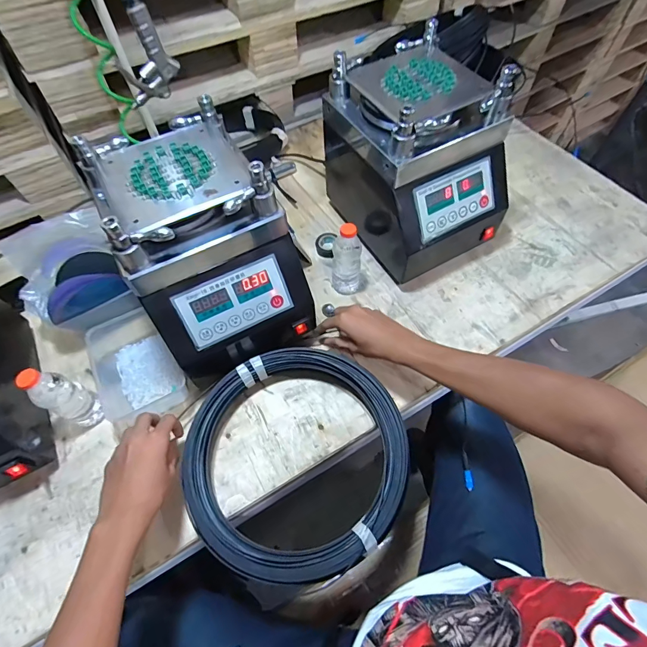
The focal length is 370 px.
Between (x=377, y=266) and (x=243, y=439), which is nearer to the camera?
(x=243, y=439)

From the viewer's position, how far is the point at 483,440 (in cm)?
63.4

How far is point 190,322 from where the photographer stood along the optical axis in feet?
1.698

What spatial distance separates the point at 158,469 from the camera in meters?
0.452

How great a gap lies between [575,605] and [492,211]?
22.73 inches

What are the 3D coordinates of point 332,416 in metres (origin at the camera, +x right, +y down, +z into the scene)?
(0.014, 0.148, 0.595)

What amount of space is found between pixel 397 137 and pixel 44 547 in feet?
2.458

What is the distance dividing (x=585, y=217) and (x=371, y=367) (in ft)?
1.877

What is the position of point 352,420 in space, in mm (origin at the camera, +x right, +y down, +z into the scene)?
(45, 153, 589)

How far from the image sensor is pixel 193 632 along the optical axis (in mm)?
496

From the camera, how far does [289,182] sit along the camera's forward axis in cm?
87.1

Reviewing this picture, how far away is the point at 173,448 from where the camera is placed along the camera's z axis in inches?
21.36

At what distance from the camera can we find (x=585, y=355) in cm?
148.8

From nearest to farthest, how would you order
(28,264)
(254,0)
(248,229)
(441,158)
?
1. (248,229)
2. (441,158)
3. (28,264)
4. (254,0)

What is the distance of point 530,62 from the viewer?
4.583 ft

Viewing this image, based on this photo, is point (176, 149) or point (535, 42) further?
point (535, 42)

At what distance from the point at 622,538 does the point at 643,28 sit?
242.0cm

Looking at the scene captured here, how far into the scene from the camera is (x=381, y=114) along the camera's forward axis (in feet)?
1.793

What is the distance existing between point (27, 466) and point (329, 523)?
940 mm

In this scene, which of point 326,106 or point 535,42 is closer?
point 326,106

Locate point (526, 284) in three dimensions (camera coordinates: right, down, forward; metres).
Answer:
(0.383, -0.074, 0.705)

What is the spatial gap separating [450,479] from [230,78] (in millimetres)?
1025

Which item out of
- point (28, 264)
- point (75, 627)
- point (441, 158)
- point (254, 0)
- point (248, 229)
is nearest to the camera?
point (75, 627)
